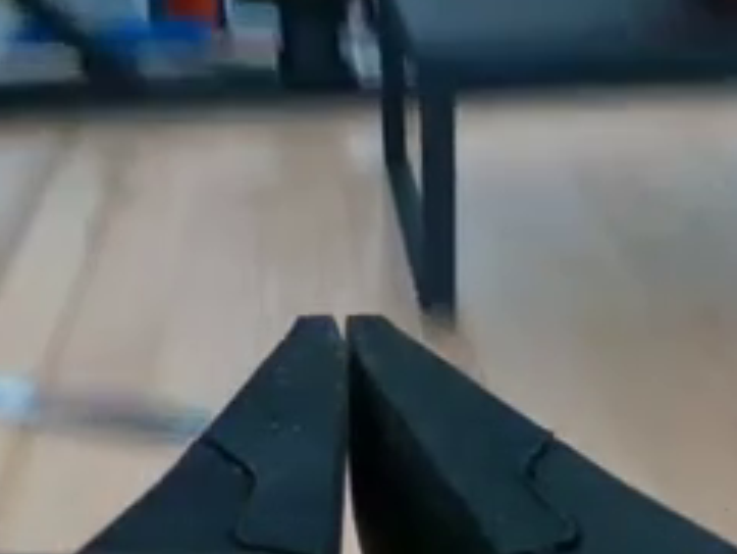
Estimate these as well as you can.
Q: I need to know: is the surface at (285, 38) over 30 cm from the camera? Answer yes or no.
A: Yes
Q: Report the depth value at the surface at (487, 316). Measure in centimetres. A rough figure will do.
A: 48 cm
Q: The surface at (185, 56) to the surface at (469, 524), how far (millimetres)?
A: 762 mm
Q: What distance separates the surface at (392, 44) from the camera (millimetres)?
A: 610 mm
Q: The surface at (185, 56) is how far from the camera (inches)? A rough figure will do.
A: 31 in
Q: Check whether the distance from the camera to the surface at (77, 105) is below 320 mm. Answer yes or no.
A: No
